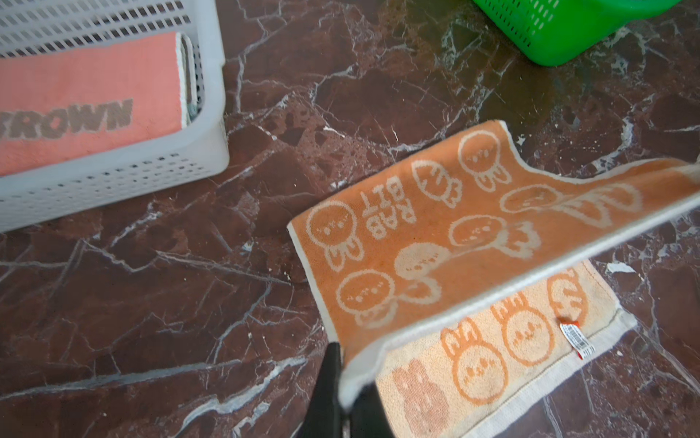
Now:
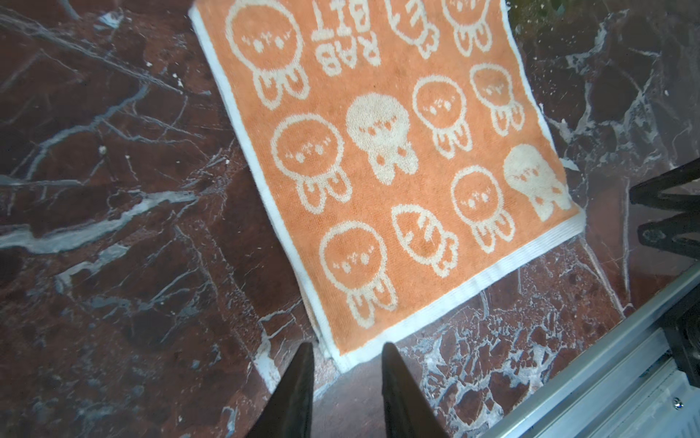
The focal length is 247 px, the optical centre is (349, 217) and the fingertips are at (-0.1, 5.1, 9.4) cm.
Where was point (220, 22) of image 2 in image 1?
[303, 224]
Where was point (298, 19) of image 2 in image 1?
[351, 206]
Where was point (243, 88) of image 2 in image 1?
[318, 261]
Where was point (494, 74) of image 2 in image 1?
[527, 191]
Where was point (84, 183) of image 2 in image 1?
[242, 360]
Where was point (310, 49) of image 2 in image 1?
[362, 223]
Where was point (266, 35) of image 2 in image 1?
[331, 223]
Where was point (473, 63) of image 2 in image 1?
[501, 194]
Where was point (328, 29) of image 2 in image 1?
[374, 206]
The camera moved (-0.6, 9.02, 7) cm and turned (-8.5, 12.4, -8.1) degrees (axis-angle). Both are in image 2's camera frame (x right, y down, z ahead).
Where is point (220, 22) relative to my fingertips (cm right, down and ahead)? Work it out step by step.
In image 1: (303, 224)
Lens distortion: small, but non-square pixels can throw off triangulation
Depth by eye ≈ 16.8 cm
Right of the camera ≈ -8.8 cm
Down from the camera ≈ -12.4 cm
Offset = (right, down, depth) - fingertips = (-8.8, -12.4, 16.8) - (-0.1, 5.1, 9.4) = (-8.7, -17.5, 7.4) cm
Between the fingers? no
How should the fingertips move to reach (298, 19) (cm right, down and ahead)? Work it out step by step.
In image 1: (351, 206)
Lens distortion: small, but non-square pixels can throw off triangulation
Depth by eye ≈ 17.8 cm
Right of the camera ≈ -3.7 cm
Down from the camera ≈ -13.4 cm
Offset = (right, down, depth) - fingertips = (-3.7, -13.4, 17.8) - (-0.1, 5.1, 9.4) = (-3.6, -18.5, 8.4) cm
Between the fingers? no
